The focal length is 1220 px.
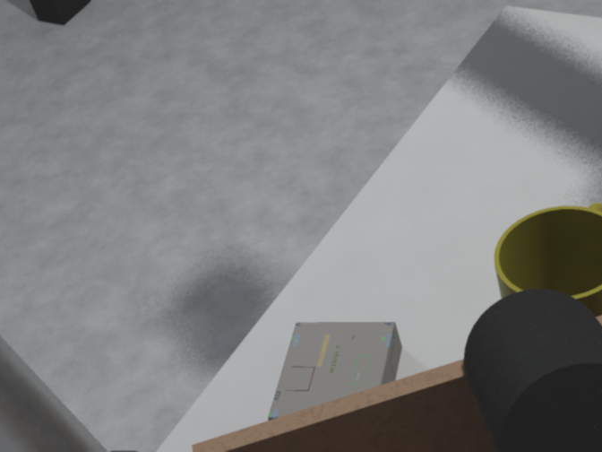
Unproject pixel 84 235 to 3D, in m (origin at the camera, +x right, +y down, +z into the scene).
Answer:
(-0.427, 0.019, 2.417)

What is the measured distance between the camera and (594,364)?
553 mm

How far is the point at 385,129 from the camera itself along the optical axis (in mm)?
2428

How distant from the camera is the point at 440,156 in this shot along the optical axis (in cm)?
100.5

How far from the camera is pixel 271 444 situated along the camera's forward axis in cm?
67.7

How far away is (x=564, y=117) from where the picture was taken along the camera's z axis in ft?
3.29

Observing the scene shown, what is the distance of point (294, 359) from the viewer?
0.84 m

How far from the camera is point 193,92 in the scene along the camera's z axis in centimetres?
269.6

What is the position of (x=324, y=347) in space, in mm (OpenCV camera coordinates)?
(16, 84, 840)

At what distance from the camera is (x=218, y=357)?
6.819 ft

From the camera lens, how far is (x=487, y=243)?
3.004 feet

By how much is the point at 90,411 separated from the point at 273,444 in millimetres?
1437

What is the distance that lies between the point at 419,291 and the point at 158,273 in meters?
1.43

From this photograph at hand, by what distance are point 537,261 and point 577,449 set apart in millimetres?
245

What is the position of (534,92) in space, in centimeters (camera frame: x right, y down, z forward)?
(19.9, -11.3, 103.6)
